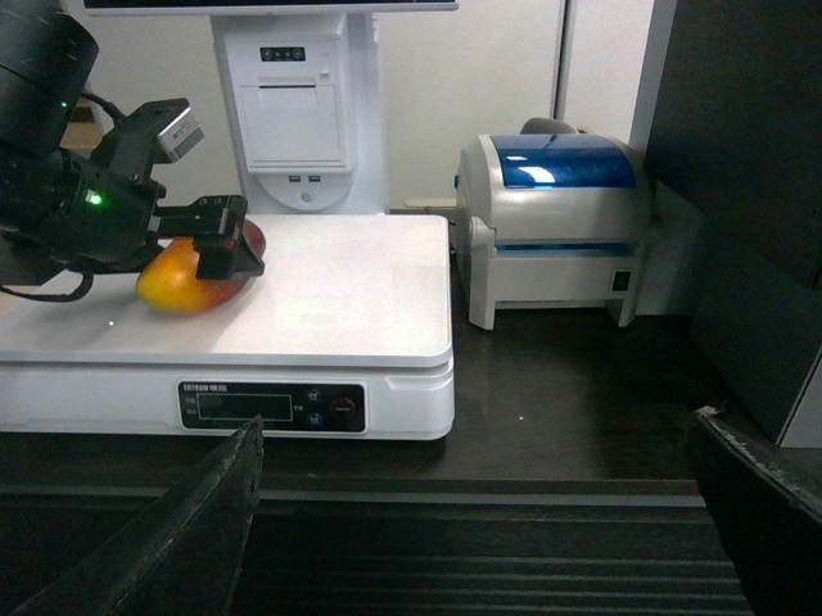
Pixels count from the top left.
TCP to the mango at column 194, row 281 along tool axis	25.6 centimetres
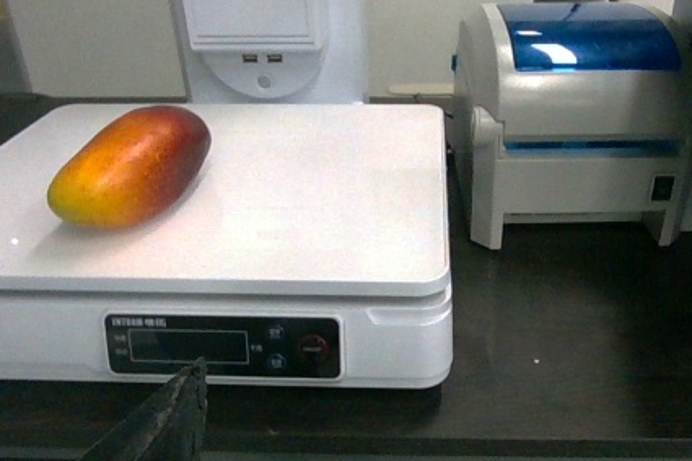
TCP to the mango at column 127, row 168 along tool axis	26.5 centimetres
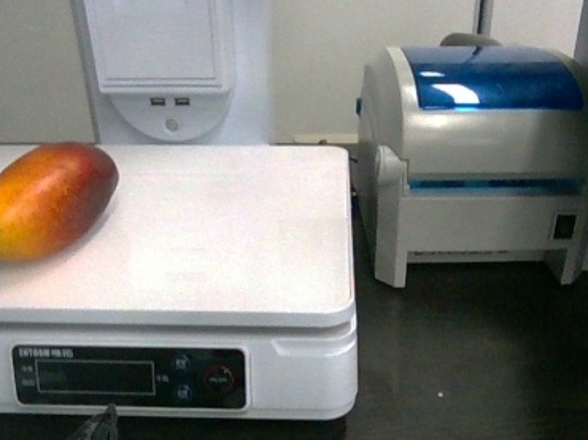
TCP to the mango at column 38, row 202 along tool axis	26.7 centimetres
